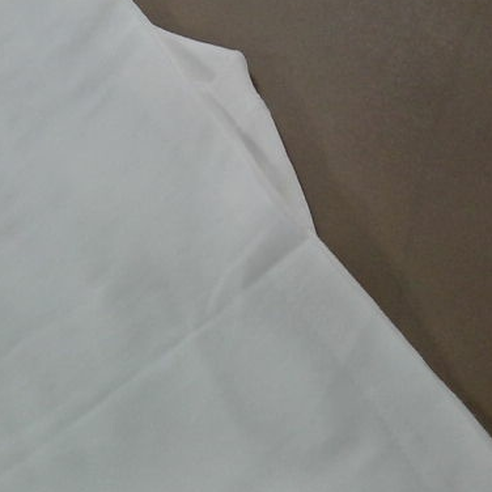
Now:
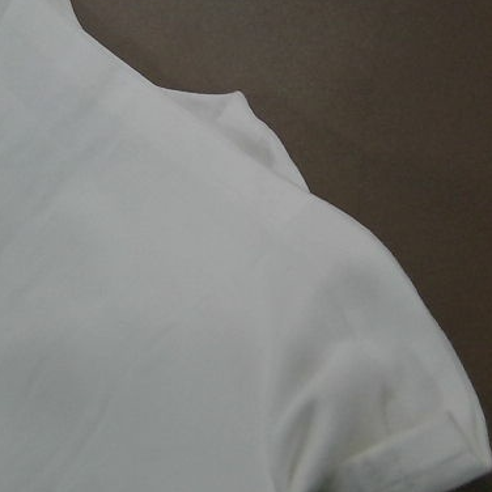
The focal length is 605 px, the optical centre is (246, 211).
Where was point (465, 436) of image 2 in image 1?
out of view
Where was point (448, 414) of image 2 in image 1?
out of view
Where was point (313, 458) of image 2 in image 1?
out of view
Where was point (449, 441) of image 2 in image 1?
out of view
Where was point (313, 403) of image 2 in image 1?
out of view
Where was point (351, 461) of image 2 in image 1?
out of view
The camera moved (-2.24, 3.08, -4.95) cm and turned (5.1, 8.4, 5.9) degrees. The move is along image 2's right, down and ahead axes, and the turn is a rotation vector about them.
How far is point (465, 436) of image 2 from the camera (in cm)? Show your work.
In image 1: out of view, so can't triangulate
Estimated depth ≈ 16.3 cm
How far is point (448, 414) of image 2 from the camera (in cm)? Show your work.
In image 1: out of view, so can't triangulate
Estimated depth ≈ 17.0 cm
